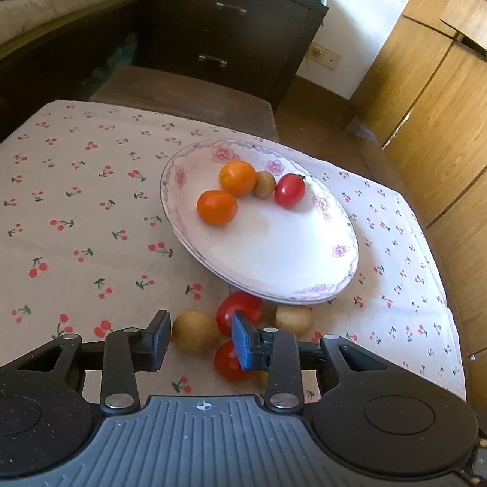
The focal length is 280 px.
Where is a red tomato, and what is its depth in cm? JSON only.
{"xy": [290, 188], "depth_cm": 26.5}
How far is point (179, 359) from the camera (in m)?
0.172
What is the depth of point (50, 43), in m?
0.295
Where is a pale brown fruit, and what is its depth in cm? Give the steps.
Position in the image: (195, 330)
Edge pixels: (189, 352), (201, 311)
Apparent size = √((201 − 189)² + (352 − 311)²) = 43 px
Real size ≈ 2.7 cm
Distance from the camera = focal length × real size / apparent size = 280 × 2.7 / 43 = 17.6 cm
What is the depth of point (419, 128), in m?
0.706
